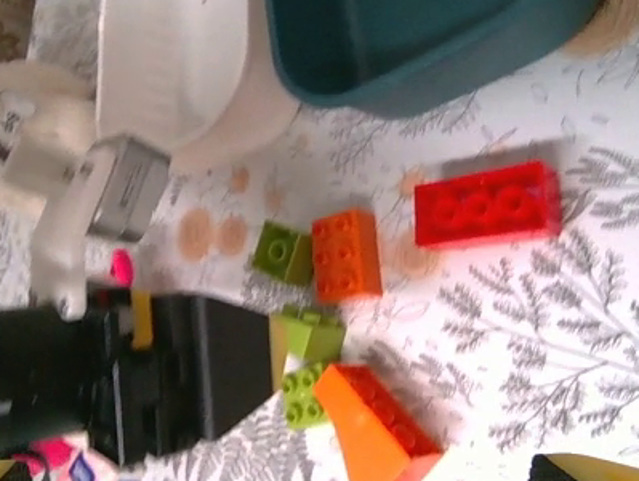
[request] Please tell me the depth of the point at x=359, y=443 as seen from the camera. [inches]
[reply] 11.9
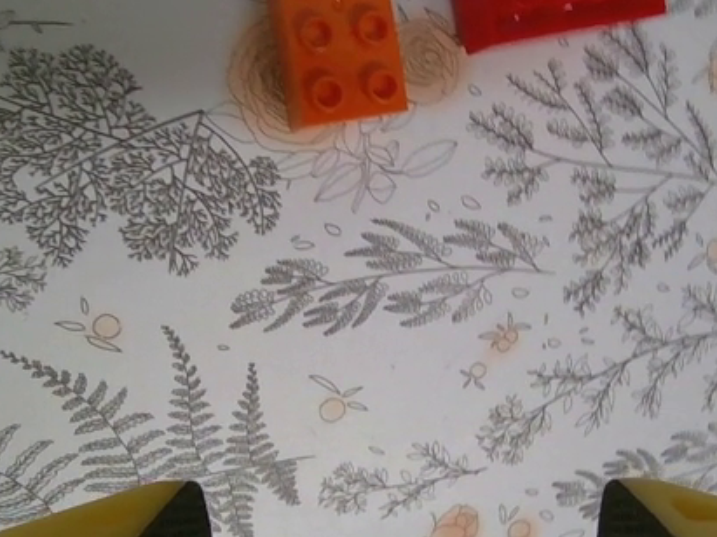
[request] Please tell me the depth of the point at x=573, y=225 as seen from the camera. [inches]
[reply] 9.3
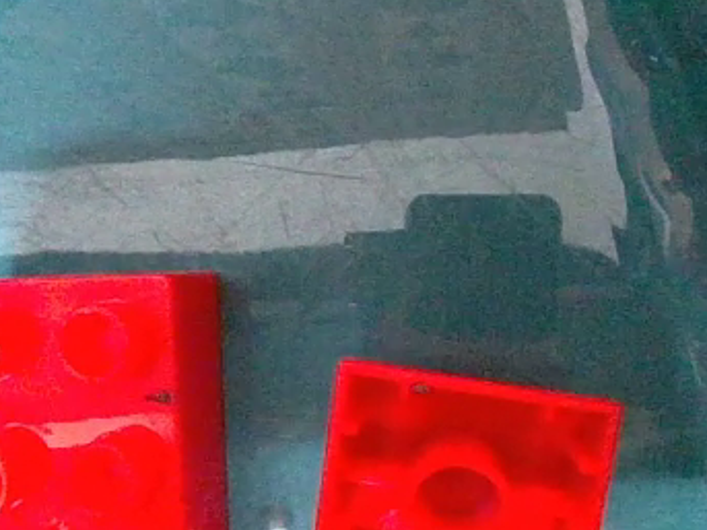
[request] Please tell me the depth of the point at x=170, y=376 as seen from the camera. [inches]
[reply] 3.7
